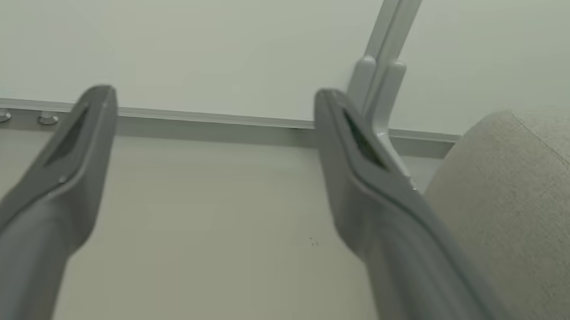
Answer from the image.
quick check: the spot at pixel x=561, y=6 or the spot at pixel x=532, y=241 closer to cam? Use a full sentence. For the spot at pixel x=561, y=6 versus the spot at pixel x=532, y=241, closer to the camera is the spot at pixel x=532, y=241.
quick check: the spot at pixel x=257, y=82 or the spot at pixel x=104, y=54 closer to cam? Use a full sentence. For the spot at pixel x=257, y=82 versus the spot at pixel x=104, y=54, closer to the camera is the spot at pixel x=104, y=54.
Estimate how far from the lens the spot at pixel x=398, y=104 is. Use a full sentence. In this image, the depth of the spot at pixel x=398, y=104 is roughly 1058 mm.
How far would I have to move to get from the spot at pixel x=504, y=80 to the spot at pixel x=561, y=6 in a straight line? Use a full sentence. In the real scene, the spot at pixel x=504, y=80 and the spot at pixel x=561, y=6 are separated by 177 mm, point to point.
